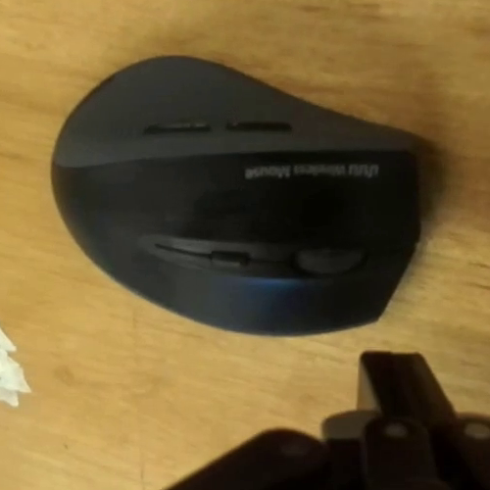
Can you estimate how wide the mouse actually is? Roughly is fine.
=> About 6 cm.
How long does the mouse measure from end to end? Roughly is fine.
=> About 10 cm.
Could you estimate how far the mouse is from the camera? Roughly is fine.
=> About 16 cm.
